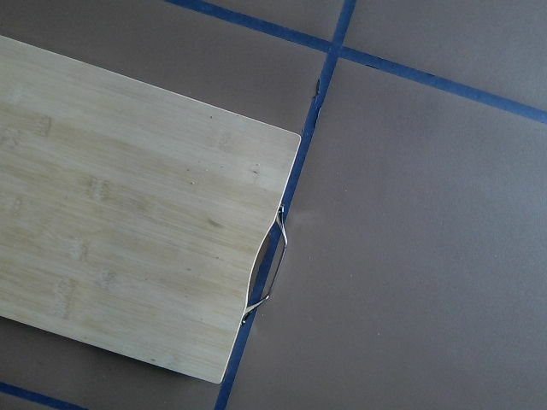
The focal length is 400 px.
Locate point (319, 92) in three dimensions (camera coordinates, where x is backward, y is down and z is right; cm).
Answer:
(-36.5, -10.3, 4.1)

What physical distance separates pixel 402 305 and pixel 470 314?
68 millimetres

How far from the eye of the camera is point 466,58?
1.195 feet

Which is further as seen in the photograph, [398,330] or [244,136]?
[398,330]

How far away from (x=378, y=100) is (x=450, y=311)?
0.703ft

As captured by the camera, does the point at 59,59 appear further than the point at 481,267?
No

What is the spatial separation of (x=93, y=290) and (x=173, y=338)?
87 mm

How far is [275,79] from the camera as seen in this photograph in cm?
36.4

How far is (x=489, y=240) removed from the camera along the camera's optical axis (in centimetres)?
37.7

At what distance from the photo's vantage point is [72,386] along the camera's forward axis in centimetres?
38.3

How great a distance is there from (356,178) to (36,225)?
0.984ft

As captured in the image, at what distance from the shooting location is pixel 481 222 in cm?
37.6

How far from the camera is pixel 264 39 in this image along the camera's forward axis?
0.362 meters

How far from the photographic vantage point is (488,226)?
0.376 metres

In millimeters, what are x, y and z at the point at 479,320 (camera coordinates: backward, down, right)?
(-383, 114, 199)

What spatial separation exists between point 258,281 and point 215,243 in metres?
0.055

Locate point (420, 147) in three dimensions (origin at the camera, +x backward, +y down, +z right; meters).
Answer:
(-0.370, -0.053, 0.136)

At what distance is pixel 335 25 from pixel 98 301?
337mm

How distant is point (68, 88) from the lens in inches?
13.97

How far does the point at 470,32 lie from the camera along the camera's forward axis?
36.3 cm

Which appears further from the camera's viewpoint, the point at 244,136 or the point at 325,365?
the point at 325,365
